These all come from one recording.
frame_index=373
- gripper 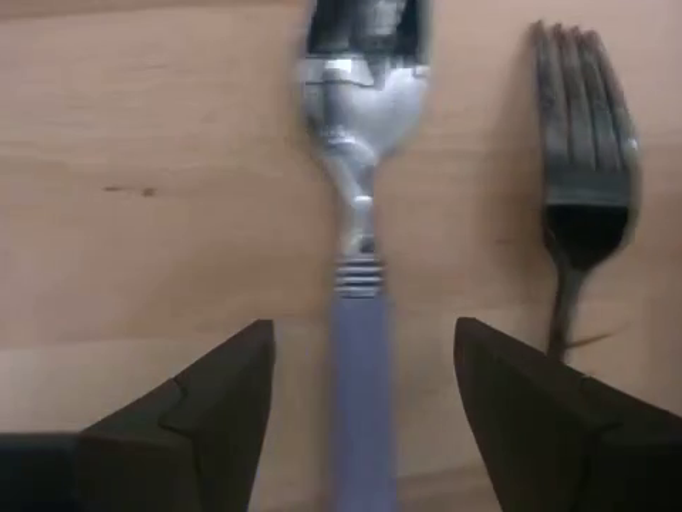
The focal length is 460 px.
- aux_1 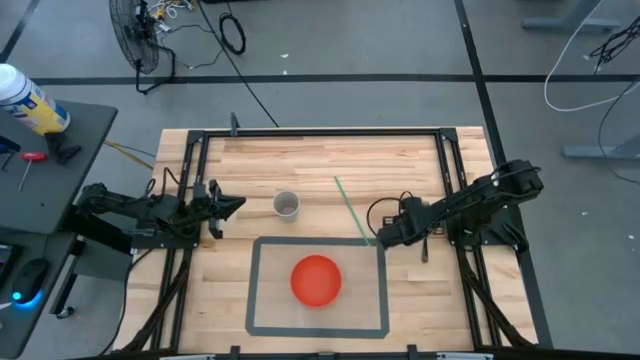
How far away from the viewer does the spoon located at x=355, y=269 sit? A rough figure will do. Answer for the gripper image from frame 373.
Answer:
Around 11 centimetres
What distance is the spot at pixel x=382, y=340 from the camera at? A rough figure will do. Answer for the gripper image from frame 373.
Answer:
Around 11 centimetres
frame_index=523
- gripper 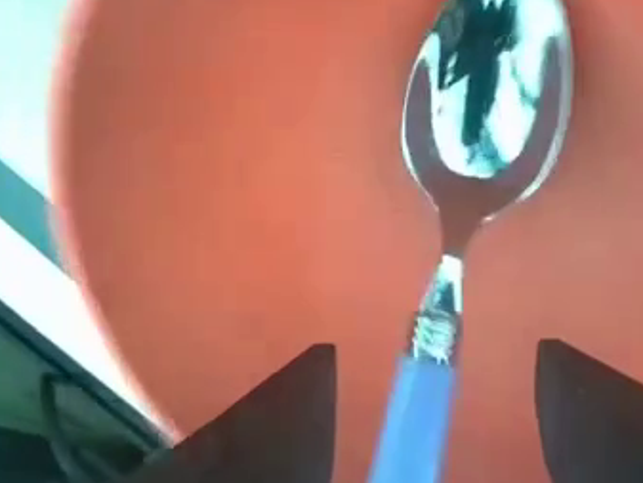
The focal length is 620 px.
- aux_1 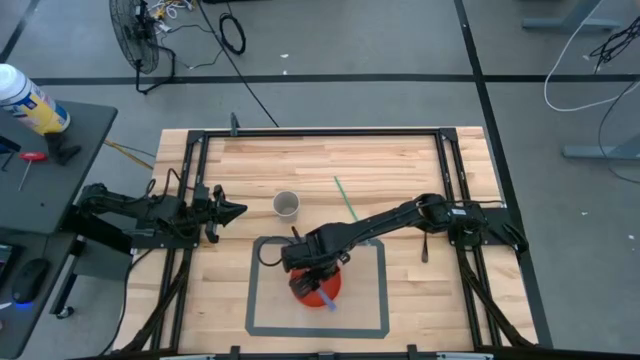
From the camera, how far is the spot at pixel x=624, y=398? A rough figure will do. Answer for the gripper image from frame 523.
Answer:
Around 8 centimetres
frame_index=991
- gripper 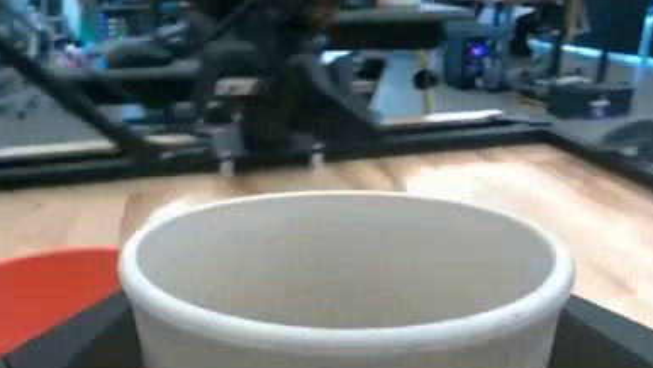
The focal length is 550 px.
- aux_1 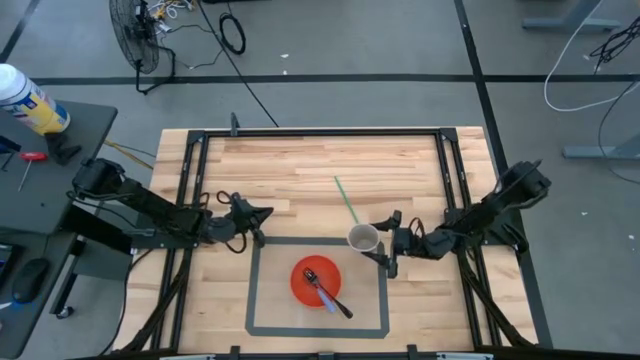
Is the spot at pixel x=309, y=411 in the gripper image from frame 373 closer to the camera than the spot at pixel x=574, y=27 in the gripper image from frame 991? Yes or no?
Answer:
Yes
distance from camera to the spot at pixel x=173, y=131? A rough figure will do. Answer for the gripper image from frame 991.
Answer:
Around 73 centimetres
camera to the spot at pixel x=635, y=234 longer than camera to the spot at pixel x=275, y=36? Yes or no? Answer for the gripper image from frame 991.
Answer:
Yes
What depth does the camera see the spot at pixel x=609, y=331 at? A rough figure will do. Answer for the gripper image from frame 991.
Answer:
Around 8 centimetres
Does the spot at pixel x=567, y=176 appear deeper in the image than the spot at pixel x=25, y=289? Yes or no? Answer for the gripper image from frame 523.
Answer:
No
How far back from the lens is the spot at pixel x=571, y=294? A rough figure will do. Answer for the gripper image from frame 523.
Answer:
Around 15 centimetres
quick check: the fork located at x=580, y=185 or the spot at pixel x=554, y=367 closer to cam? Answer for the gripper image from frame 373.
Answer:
The spot at pixel x=554, y=367
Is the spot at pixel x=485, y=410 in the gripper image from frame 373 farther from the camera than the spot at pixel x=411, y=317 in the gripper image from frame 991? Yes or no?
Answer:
No
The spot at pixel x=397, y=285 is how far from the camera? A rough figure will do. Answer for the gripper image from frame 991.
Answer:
Around 13 centimetres
